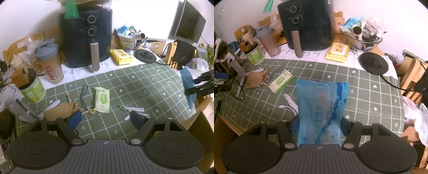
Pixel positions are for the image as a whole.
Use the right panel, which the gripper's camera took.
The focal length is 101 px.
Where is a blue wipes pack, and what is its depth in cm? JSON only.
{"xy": [321, 107], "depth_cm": 12.7}
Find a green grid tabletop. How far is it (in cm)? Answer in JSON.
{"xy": [367, 93], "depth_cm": 34.6}
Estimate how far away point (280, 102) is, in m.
0.362
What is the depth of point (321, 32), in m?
0.395
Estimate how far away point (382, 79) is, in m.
0.373
